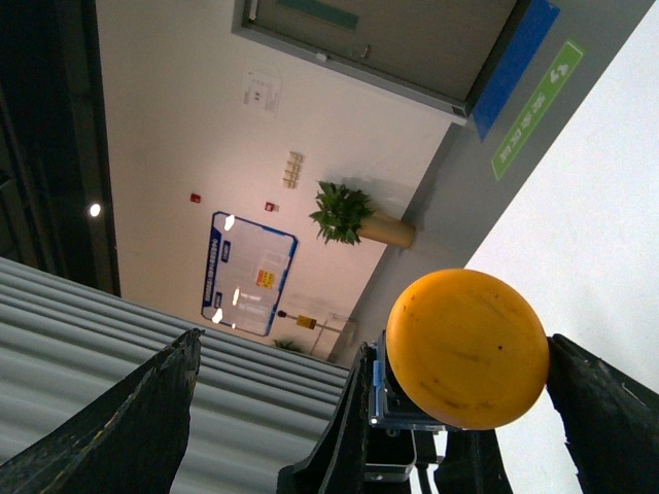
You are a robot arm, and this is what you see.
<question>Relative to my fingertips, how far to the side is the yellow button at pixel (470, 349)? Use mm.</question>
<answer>Maybe 23 millimetres to the right.</answer>
